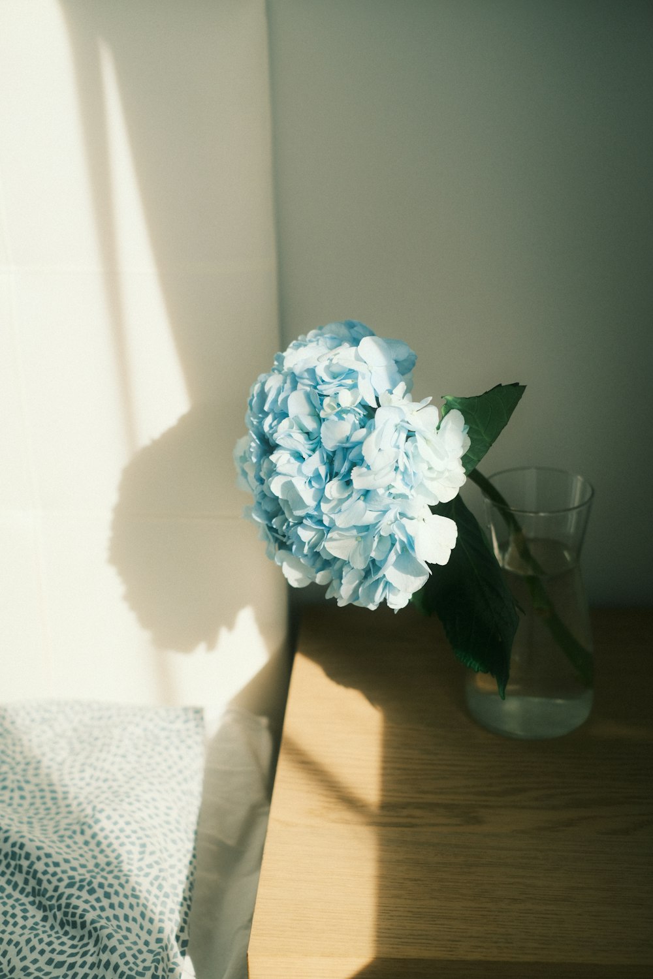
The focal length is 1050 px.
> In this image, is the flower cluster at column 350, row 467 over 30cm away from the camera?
Yes.
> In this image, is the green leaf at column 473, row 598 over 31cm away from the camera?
Yes.
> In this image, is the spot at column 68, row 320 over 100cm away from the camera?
No.
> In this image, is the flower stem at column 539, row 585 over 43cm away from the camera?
Yes.
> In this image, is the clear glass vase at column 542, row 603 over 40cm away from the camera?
Yes.
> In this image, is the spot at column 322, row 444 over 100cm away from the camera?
No.
